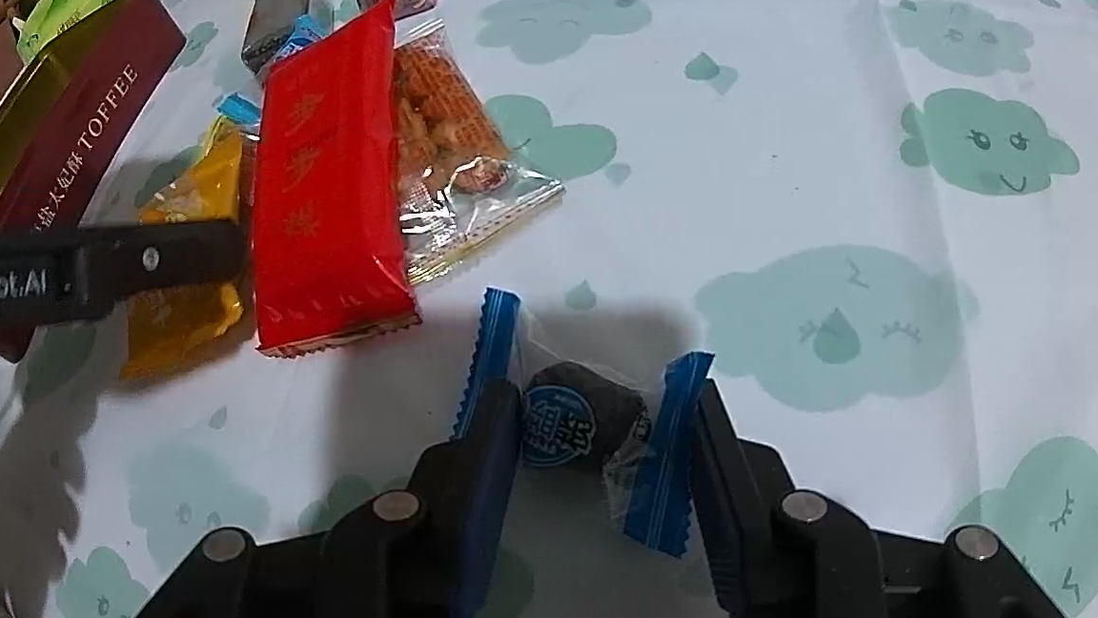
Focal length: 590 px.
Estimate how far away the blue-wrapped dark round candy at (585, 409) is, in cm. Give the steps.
Real size ≈ 2.0 cm
Endpoints: (581, 467), (589, 369)
Apparent size = √((589 − 581)² + (467 − 369)²) = 98 px
Distance = focal length × real size / apparent size = 590 × 2.0 / 98 = 12.0 cm
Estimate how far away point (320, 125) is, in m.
0.157
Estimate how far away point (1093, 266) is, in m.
0.122
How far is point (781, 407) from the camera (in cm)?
12.4
